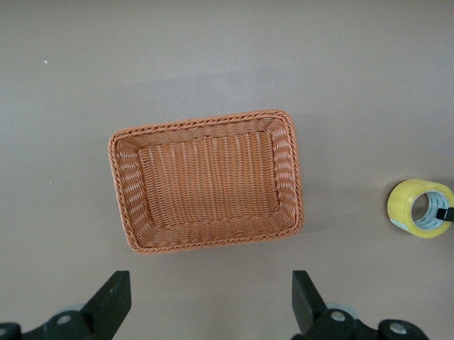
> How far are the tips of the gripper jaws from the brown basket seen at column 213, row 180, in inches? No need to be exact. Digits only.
16
